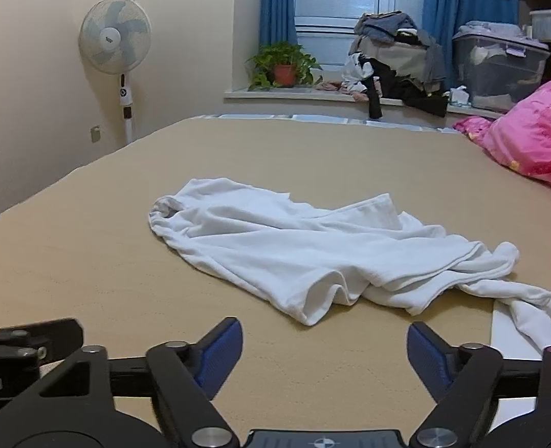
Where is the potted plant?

The potted plant is on the windowsill.

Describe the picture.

A robot gripper faces a crumpled white cloth on a large tan surface, with a fan and a cluttered windowsill behind it.

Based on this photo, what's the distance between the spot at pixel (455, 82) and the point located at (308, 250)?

2.3 m

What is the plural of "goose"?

Geese

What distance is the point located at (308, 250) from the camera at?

0.5 m

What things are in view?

White cloth, fan, plant, plastic bin, pink fabric, curtains, clothes, gripper

